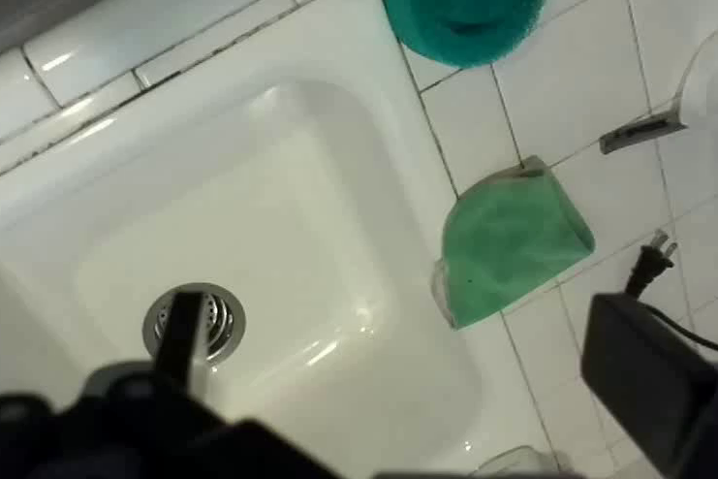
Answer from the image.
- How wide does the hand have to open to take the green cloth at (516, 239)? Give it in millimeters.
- 114 mm
